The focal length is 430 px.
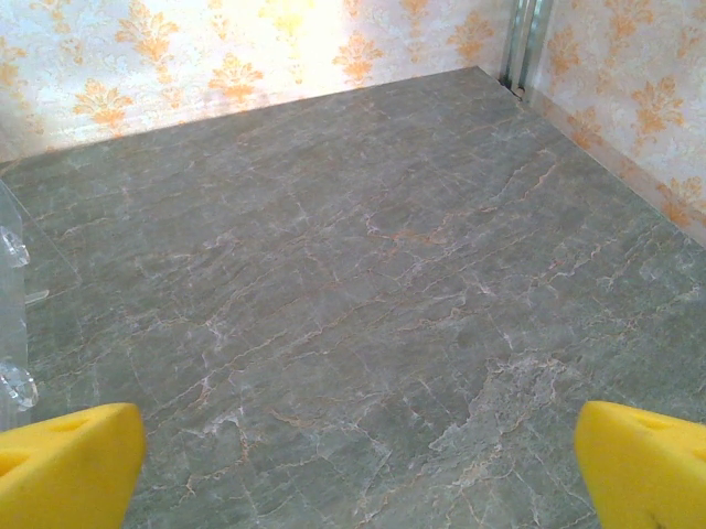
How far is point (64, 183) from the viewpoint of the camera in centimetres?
42.4

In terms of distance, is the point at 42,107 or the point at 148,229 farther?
the point at 42,107

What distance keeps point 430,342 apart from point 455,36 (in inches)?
16.21

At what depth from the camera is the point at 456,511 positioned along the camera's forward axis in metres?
0.209

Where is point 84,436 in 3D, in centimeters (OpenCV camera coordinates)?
(-4.8, 3.1, 7.6)

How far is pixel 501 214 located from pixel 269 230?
19.2cm

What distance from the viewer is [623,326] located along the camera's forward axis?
0.274 meters

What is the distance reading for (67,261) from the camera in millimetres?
347

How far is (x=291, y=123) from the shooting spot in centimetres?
47.6

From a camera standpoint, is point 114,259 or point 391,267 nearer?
point 391,267

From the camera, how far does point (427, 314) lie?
0.291 meters

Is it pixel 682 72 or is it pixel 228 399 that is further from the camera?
pixel 682 72

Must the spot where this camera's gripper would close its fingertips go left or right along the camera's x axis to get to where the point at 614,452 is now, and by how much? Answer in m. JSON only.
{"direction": "right", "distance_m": 0.048}

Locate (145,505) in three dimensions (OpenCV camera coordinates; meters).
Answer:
(-0.109, 0.126, 0.220)

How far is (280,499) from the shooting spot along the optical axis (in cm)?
21.7

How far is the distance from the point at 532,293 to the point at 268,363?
0.183 meters

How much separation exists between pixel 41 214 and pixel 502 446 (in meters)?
0.427

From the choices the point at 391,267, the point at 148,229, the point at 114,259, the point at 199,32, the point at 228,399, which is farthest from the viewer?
the point at 199,32

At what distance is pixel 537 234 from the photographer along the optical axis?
33.6 cm

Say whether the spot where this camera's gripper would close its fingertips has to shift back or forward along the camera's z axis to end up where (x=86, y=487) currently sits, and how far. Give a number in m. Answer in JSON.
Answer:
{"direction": "back", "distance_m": 0.017}

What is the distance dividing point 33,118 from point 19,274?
0.688ft

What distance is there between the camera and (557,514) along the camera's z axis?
20.6 centimetres

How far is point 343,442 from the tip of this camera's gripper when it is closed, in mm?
156

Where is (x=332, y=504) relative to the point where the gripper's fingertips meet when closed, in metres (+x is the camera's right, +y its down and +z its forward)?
(-0.013, 0.087, 0.121)

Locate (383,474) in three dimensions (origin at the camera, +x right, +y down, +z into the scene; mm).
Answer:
(13, 111, 223)

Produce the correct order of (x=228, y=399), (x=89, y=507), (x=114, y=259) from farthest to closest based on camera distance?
1. (x=114, y=259)
2. (x=228, y=399)
3. (x=89, y=507)

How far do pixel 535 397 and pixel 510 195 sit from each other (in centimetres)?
18.5
